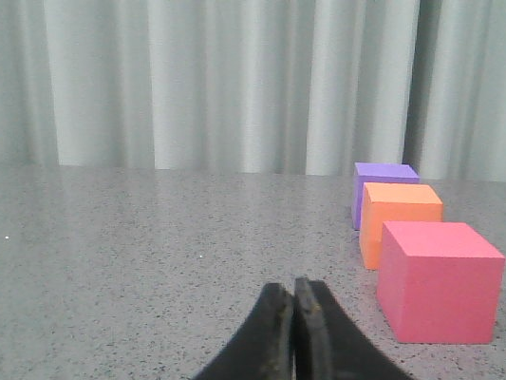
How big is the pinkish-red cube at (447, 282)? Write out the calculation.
Actual size ≈ 8.2 cm
Endpoints: (378, 280), (500, 284)
Size in the image = sqrt((500 - 378)^2 + (284 - 280)^2) = 122 px
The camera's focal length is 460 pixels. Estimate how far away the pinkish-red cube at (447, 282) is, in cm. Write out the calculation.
Distance = focal length * actual size / size in the image = 460 * 8.2 / 122 = 30.9 cm
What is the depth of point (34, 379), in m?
0.252
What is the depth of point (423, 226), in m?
0.326
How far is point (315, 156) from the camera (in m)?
0.704
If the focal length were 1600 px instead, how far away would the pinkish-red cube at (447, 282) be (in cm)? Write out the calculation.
Distance = focal length * actual size / size in the image = 1600 * 8.2 / 122 = 107.5 cm
